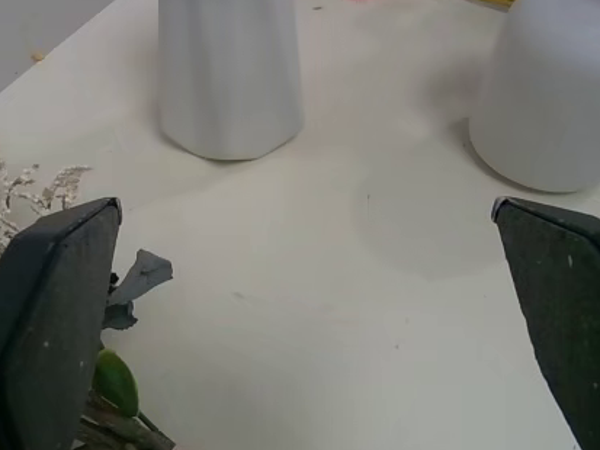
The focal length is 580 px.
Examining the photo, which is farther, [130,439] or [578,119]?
[578,119]

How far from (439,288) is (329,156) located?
0.279ft

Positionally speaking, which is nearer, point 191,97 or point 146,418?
point 146,418

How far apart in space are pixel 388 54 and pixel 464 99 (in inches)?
2.09

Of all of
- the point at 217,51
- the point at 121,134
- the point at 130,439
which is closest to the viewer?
the point at 130,439

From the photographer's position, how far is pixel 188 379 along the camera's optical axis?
213 mm

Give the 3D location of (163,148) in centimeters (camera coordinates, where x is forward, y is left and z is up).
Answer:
(28.5, 6.9, 3.9)

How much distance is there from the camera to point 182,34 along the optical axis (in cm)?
22.6

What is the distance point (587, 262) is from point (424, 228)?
177 millimetres

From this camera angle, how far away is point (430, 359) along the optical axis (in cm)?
22.1

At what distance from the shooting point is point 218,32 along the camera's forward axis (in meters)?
0.226

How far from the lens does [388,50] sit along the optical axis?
33.4cm

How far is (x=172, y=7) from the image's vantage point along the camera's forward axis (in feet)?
0.720

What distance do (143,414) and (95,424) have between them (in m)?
0.026

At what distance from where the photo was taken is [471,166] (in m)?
0.279

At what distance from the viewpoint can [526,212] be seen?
9.9cm

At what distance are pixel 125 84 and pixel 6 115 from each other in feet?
0.221

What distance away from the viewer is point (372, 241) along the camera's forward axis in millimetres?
253

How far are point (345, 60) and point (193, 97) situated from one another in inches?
4.51

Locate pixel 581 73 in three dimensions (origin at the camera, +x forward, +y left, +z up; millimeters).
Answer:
(222, -107, 58)

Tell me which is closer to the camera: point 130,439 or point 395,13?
point 130,439

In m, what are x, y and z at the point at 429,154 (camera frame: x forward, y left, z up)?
(0.284, -0.063, 0.035)

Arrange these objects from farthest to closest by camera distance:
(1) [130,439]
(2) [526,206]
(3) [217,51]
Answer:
(3) [217,51] > (1) [130,439] > (2) [526,206]
